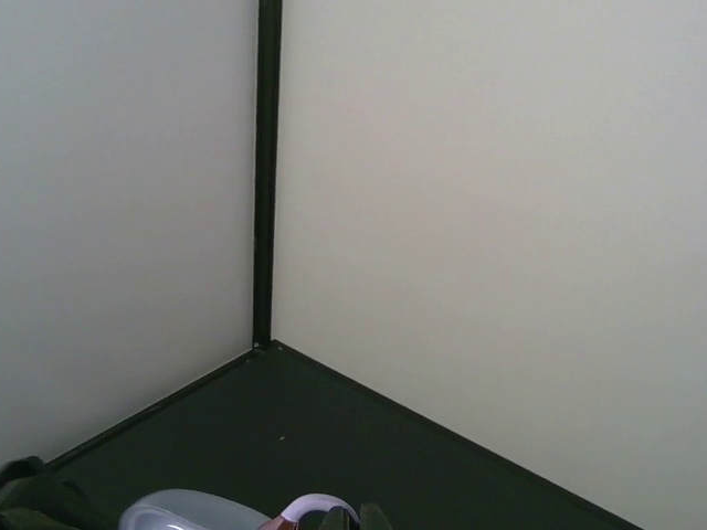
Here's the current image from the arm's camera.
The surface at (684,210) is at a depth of fifty-five centimetres.
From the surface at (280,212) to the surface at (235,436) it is forty-two centimetres.
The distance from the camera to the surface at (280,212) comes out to ninety-three centimetres.
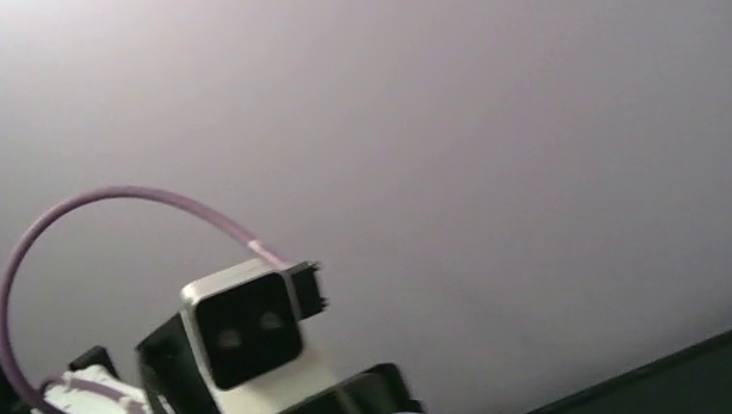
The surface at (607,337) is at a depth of eighty-six centimetres.
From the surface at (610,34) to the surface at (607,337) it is forty-one centimetres.
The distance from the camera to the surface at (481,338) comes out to eighty-one centimetres.
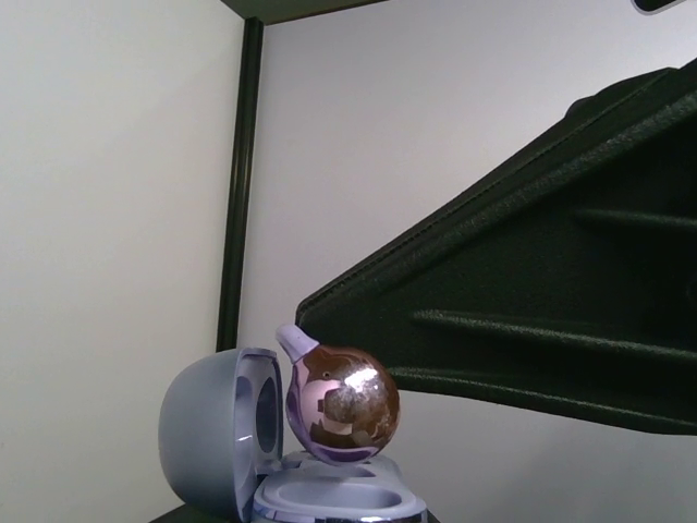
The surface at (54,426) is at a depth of sixty-five centimetres.
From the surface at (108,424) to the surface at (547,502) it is sixty-seven centimetres.
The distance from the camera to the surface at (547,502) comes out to sixty-eight centimetres.
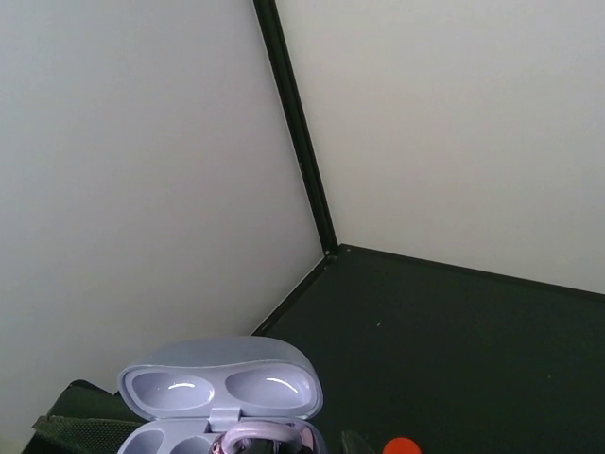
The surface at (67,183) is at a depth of fifty-six centimetres.
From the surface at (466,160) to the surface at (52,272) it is sixty-seven centimetres.
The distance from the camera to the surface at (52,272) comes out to fifty-six centimetres.
